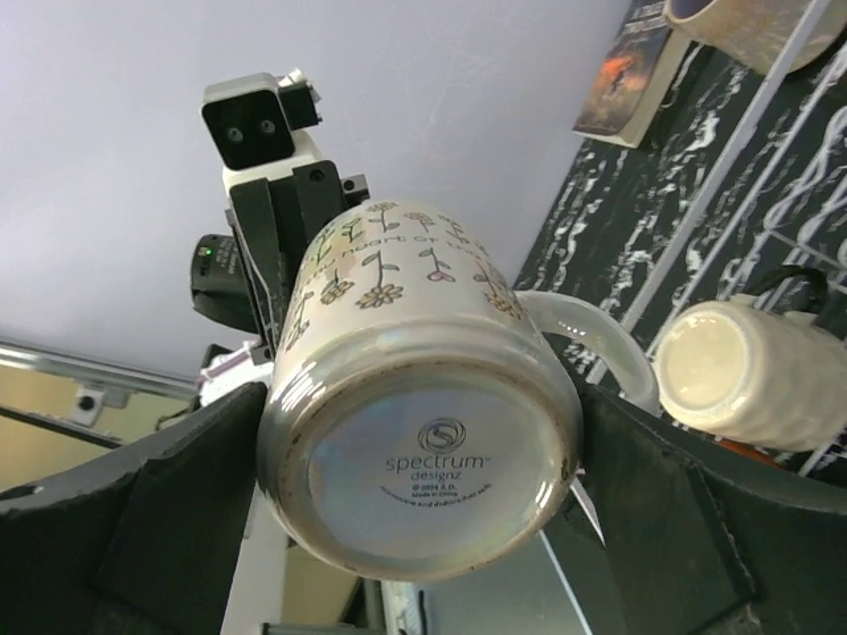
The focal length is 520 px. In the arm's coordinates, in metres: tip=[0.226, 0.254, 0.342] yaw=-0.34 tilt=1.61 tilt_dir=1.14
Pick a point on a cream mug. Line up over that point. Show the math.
Cream mug: pixel (421, 429)
Going straight down, the gripper lands at: (422, 390)
Gap right in the image ≈ 0.013 m
Gap up in the image ≈ -0.023 m
Image right, in the arm's axes = (cos(yaw), sin(yaw)) = (cos(-0.34), sin(-0.34)) = (0.943, -0.333)
Image up, in the arm's axes = (-sin(yaw), cos(yaw)) = (0.333, 0.943)
Move = gap right × image right + gap up × image up = 0.013 × (0.943, -0.333) + (-0.023) × (0.333, 0.943) = (0.005, -0.026) m
New position = tip + move = (0.226, 0.254) + (0.005, -0.026) = (0.231, 0.228) m
Length of the move = √(0.005² + (-0.026)²) = 0.026 m
Lined up before the move (within 0.02 m)? 0.026 ≥ 0.02, so no
